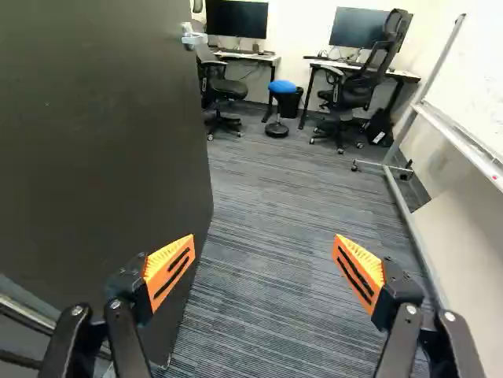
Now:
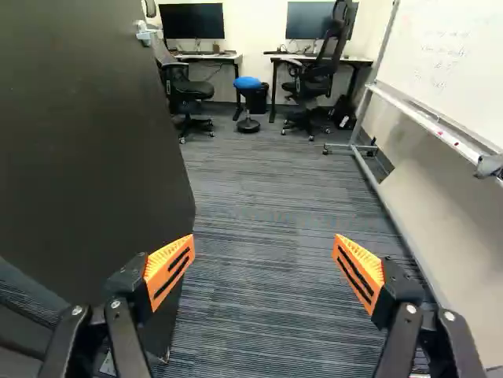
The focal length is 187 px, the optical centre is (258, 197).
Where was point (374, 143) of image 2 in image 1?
[410, 166]
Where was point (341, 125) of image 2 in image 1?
[375, 141]
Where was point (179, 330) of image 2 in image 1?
[182, 337]
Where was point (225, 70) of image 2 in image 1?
[262, 71]
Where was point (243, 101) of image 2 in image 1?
[274, 104]
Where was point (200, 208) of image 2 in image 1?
[217, 211]
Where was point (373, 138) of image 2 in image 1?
[409, 160]
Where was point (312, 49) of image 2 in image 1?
[355, 57]
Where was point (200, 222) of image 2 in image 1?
[216, 226]
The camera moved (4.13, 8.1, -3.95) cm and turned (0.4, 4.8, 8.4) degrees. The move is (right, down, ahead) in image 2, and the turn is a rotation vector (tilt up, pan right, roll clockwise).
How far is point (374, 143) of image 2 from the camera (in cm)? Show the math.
Match in image 1: (410, 166)
Lens distortion: small
Corrected for the turn = (410, 166) rotated by (-0.4, -4.8, -8.4) degrees = (380, 150)
Shift in y = 150 − 143 = 7 px, too small to triangulate
Depth by eye ≈ 205.5 cm
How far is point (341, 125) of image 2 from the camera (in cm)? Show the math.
Match in image 1: (375, 141)
Lens distortion: small
Corrected for the turn = (375, 141) rotated by (-0.4, -4.8, -8.4) degrees = (345, 130)
Shift in y = 130 − 125 = 5 px, too small to triangulate
Depth by eye ≈ 254.0 cm
